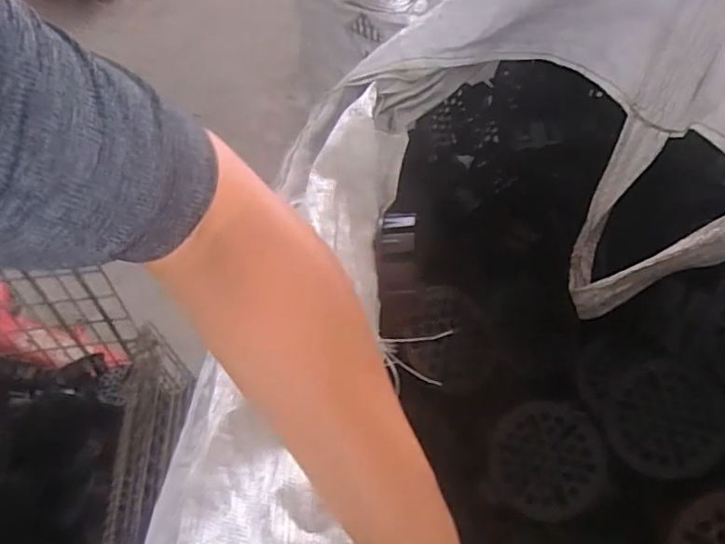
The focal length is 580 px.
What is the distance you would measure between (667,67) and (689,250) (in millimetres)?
310

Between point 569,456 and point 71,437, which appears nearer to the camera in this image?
point 569,456

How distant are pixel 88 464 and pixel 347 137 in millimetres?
1146

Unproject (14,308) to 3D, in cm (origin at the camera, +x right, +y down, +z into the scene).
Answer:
(-84.5, 7.8, 155.7)

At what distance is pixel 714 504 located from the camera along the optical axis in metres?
0.554

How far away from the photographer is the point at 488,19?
743 mm

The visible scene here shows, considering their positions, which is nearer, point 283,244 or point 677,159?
point 283,244

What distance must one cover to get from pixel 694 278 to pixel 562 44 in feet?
1.182

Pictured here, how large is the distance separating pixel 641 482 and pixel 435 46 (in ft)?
1.976

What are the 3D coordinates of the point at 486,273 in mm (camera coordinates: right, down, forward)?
(199, -2, 888)

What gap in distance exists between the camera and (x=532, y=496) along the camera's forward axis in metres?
0.663

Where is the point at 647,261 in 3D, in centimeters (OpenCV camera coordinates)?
(28.5, -1.2, 54.5)

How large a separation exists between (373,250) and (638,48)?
1.479ft

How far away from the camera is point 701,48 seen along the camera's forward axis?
648 millimetres

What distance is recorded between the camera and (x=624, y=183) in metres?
0.724

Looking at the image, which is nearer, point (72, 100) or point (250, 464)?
point (72, 100)

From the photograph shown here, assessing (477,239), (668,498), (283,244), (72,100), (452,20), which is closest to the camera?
(72,100)

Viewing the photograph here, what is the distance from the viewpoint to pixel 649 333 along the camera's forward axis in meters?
0.693

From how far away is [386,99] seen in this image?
766 millimetres

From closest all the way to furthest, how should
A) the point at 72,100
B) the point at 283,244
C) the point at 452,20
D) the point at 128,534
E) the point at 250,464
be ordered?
the point at 72,100, the point at 283,244, the point at 250,464, the point at 452,20, the point at 128,534

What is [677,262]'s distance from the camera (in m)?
0.534

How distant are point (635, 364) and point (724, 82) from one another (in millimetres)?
341

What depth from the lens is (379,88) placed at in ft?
2.543
